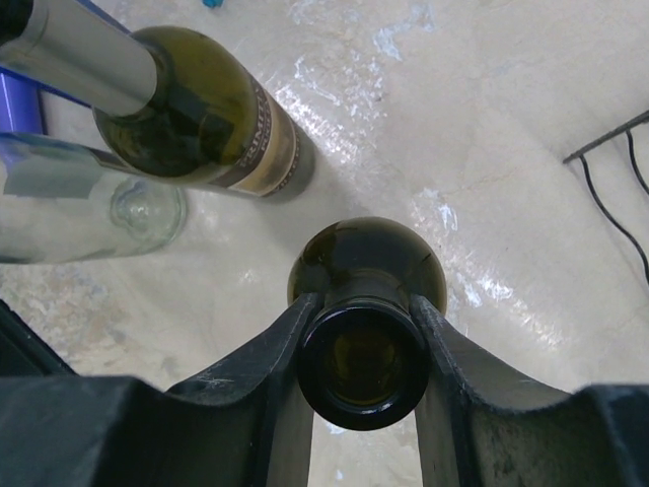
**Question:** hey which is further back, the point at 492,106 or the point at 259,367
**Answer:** point at 492,106

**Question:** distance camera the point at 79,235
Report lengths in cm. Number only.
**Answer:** 30

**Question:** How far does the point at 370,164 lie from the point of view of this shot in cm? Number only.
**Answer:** 39

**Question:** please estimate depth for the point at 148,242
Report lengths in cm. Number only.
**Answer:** 39

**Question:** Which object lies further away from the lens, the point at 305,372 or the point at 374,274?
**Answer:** point at 374,274

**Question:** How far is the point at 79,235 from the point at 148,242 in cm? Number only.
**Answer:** 8

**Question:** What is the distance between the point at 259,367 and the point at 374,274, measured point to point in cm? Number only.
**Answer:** 8

